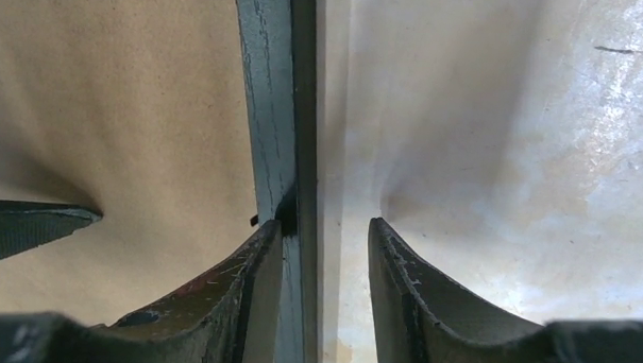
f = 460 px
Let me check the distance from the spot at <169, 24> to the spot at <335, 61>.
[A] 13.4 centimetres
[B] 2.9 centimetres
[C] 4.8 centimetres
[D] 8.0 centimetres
C
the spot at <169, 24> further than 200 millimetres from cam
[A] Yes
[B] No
B
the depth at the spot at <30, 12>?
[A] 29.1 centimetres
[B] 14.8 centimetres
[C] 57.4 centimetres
B
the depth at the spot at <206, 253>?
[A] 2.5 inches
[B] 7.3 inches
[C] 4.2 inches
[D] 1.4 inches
B
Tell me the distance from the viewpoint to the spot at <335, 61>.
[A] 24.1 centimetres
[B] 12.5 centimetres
B
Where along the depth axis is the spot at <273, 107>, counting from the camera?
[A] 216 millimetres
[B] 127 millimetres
B
